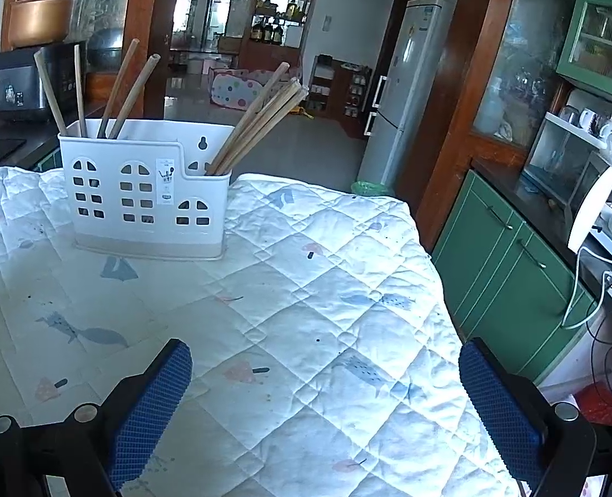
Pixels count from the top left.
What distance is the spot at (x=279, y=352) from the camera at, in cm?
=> The camera is 30.2 centimeters from the spot at (x=279, y=352).
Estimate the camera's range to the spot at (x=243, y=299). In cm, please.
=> Looks like 34.8 centimeters.
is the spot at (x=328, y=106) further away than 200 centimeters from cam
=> Yes.
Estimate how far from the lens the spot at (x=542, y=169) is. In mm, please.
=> The spot at (x=542, y=169) sits about 1137 millimeters away.
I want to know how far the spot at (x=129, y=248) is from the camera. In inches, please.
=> I'd estimate 14.0 inches.
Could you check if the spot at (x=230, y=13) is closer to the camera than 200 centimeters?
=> No.
